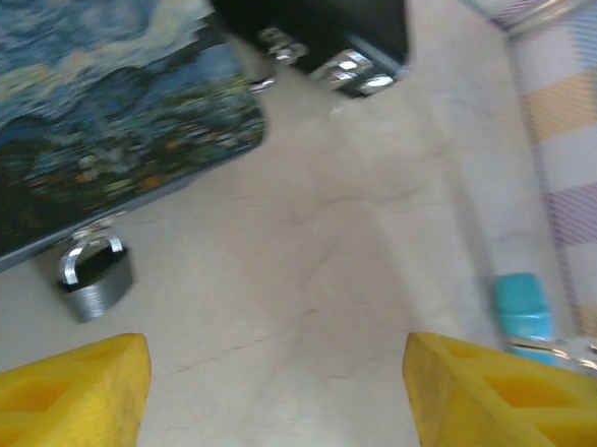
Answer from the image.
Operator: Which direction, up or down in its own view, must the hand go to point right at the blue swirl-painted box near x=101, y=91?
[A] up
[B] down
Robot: A
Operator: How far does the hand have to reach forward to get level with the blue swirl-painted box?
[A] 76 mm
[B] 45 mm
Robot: A
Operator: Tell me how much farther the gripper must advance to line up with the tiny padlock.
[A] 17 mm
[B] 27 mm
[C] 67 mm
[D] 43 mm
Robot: C
